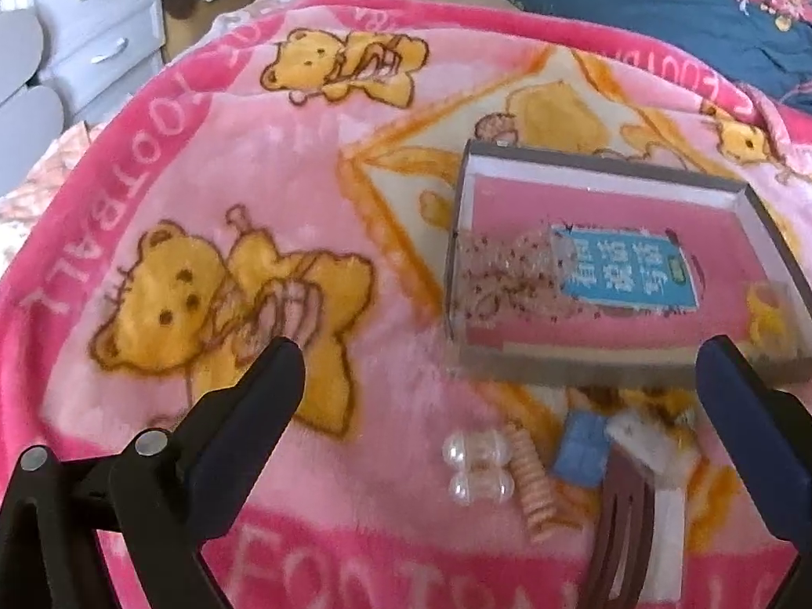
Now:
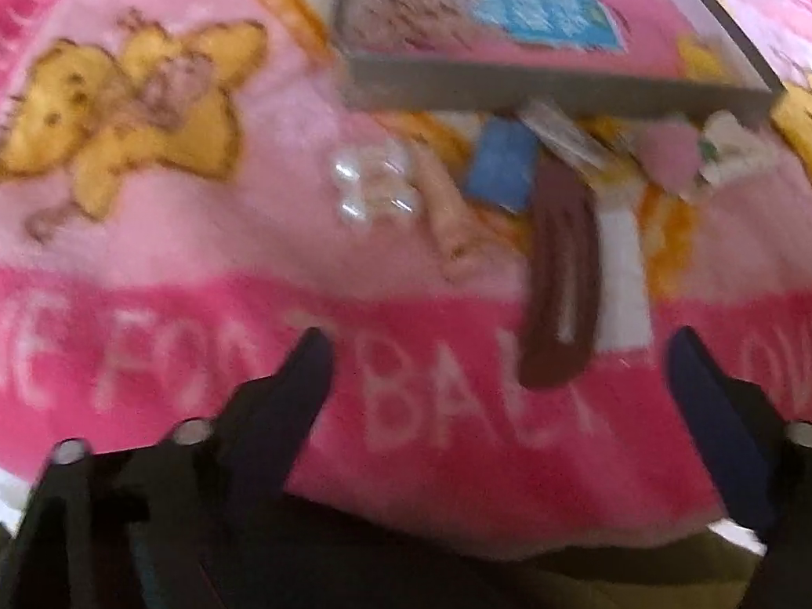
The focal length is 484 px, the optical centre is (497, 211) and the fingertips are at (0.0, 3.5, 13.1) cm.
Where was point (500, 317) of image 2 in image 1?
[566, 573]
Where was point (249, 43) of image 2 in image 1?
[358, 281]
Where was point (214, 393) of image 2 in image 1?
out of view
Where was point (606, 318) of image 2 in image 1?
[648, 578]
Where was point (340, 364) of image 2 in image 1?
[439, 600]
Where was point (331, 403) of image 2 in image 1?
out of view
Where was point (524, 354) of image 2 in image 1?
[581, 602]
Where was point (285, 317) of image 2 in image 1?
[398, 565]
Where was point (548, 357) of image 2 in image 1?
out of view
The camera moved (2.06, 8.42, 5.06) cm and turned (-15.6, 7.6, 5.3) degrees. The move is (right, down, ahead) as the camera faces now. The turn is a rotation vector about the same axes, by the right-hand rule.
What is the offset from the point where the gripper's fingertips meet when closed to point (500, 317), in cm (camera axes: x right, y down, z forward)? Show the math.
Same point in image 1: (566, 573)
Lens distortion: too large to triangulate
Depth: about 20.3 cm
Right of the camera = (x - centre x) * depth / focal length = (500 - 497) * 20.3 / 484 = 0.1 cm
Down from the camera = (y - centre y) * depth / focal length = (317 - 211) * 20.3 / 484 = 4.4 cm
From the fingertips = (right, down, depth) - fingertips = (0.1, 4.4, 20.3) - (0.0, 3.5, 13.1) = (0.1, 0.9, 7.2) cm
Between the fingers? no
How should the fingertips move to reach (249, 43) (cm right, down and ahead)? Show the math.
Same point in image 1: (358, 281)
Lens distortion: too large to triangulate
Depth: about 27.8 cm
Right of the camera: about -16.5 cm
Down from the camera: about -11.2 cm
From the fingertips = (right, down, depth) - fingertips = (-16.5, -11.2, 27.8) - (0.0, 3.5, 13.1) = (-16.5, -14.7, 14.7) cm
Between the fingers? no
